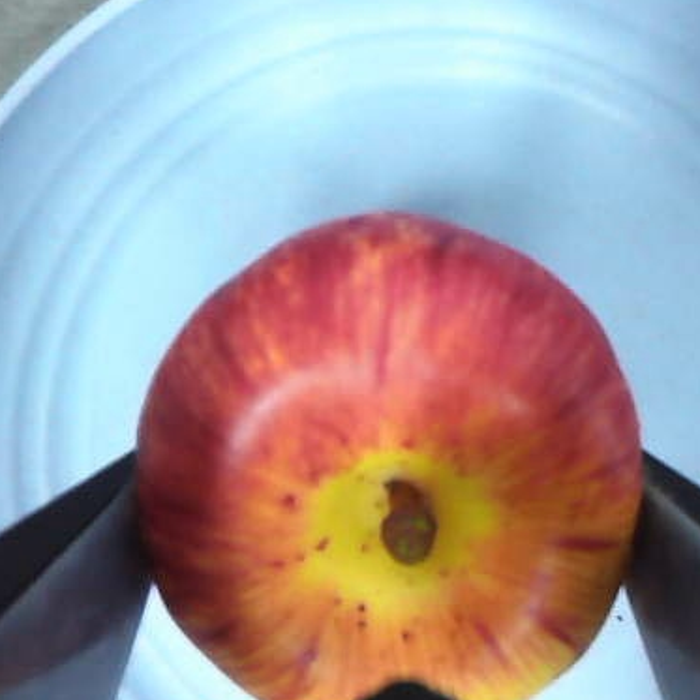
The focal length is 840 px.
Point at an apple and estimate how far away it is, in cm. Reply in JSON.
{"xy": [389, 449], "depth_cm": 9.6}
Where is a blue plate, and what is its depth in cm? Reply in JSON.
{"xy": [532, 74], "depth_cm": 17.9}
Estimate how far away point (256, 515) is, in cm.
9.7
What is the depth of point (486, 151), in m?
0.179
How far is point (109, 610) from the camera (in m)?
0.106
